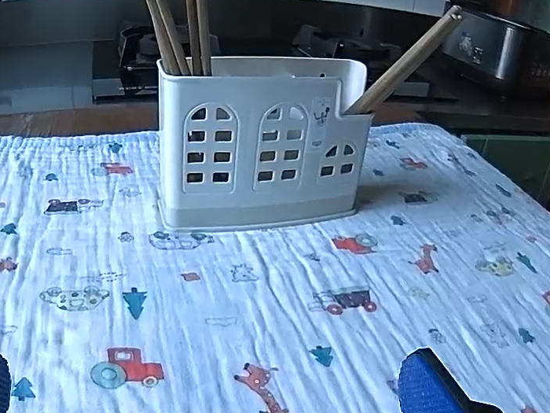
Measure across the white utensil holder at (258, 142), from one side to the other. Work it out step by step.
Real span ≈ 15.8 cm
Edge pixels: (265, 57), (265, 226)
Span in the image = 226 - 57 = 169 px
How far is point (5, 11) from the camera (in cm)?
104.4
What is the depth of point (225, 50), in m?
1.080
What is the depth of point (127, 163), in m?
0.547
